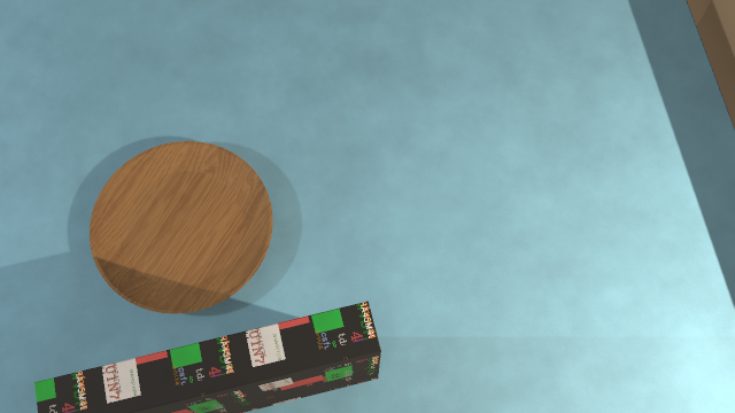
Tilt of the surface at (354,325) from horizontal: 0 degrees
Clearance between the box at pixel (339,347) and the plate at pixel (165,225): 5 centimetres
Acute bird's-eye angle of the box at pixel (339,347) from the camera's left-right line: 14 degrees
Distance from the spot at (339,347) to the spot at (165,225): 22 centimetres
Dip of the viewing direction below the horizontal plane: 70 degrees
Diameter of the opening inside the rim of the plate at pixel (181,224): 14 centimetres
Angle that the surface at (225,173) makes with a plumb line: 73 degrees
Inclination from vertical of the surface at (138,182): 74 degrees
